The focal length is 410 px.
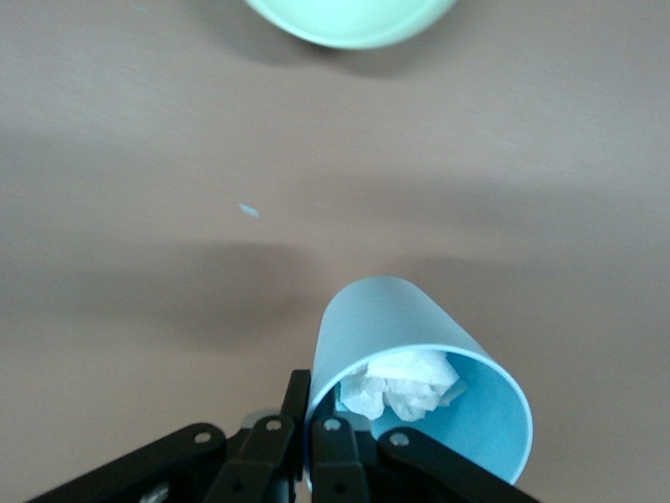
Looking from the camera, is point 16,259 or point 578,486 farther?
point 578,486

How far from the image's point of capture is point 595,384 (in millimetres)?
342

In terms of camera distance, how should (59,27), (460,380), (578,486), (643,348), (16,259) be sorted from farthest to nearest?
(578,486)
(643,348)
(16,259)
(59,27)
(460,380)

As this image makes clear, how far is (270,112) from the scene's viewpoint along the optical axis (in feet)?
0.841

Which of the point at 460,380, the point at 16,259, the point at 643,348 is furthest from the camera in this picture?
the point at 643,348

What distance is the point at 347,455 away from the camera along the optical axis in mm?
105

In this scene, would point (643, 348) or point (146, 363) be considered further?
point (643, 348)

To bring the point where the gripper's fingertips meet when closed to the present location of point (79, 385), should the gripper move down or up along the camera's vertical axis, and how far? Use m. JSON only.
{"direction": "down", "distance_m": 0.031}

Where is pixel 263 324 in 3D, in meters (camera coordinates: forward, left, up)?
(0.294, 0.054, -0.049)

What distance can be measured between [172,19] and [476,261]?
254mm

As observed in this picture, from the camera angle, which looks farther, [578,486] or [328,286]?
[578,486]

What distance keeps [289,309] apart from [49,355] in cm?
17.1

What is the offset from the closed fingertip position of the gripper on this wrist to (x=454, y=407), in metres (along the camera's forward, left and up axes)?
(0.006, -0.059, -0.001)

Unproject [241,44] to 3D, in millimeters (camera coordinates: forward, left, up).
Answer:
(244, 59, 128)

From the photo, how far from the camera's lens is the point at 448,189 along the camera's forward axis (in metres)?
0.282

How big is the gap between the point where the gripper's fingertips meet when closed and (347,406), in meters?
0.016

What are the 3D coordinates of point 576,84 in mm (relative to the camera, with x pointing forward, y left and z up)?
(272, -161, 116)

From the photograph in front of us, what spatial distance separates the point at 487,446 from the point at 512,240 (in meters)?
0.187

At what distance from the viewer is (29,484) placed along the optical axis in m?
0.308

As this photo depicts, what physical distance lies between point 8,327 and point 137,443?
124 millimetres

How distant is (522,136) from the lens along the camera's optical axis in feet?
0.912

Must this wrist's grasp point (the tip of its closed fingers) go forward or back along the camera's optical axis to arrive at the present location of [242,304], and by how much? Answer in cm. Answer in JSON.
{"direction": "forward", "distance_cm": 12.4}

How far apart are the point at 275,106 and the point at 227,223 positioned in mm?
82

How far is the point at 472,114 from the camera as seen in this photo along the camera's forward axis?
270mm

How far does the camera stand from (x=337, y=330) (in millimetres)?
156

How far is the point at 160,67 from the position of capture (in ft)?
0.796

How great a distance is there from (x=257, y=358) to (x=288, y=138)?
0.523 feet
